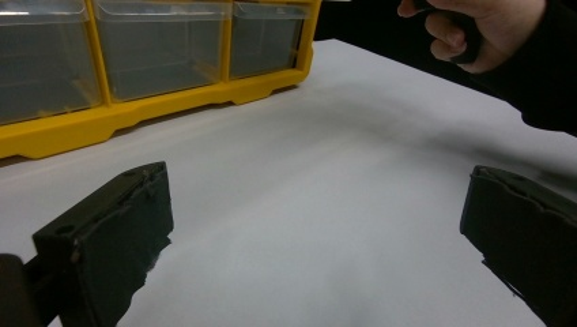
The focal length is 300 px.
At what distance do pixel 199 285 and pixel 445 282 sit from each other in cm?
15.6

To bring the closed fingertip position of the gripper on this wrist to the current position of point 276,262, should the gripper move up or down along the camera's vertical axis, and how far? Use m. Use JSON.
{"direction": "down", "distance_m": 0.054}

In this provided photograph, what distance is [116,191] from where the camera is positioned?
0.240 feet

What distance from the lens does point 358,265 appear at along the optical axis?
0.633 ft

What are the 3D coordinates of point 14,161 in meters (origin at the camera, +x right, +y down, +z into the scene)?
(-0.198, -0.002, 0.212)

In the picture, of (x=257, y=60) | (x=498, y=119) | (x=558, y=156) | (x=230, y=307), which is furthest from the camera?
(x=498, y=119)

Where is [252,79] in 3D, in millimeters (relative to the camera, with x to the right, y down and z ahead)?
(-42, -99, 348)

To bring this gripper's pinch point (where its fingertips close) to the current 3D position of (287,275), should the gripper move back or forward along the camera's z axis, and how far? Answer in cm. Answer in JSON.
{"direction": "forward", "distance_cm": 6.4}

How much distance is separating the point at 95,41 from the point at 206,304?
0.652 feet

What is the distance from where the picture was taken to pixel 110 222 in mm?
64

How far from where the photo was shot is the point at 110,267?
0.06 m

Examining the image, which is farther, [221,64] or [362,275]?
[221,64]

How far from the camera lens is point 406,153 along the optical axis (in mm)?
321

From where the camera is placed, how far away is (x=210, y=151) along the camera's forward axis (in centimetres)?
26.2

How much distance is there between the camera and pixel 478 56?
0.28m

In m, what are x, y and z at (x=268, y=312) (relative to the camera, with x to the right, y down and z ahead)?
(-0.011, 0.080, 0.157)

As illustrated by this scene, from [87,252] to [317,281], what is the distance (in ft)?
0.47

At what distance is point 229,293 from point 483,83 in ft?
1.00

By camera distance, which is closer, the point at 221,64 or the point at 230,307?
the point at 230,307

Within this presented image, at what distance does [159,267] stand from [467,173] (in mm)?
301

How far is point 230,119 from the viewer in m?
0.31

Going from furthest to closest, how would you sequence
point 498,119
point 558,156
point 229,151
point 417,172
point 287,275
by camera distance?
point 498,119
point 558,156
point 417,172
point 229,151
point 287,275

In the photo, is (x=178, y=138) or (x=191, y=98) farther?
(x=191, y=98)

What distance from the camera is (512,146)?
0.38m

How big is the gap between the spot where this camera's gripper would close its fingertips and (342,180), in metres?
0.15

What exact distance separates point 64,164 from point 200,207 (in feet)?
0.36

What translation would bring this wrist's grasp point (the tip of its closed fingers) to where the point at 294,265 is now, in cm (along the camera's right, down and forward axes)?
(-0.6, 5.6, 7.1)
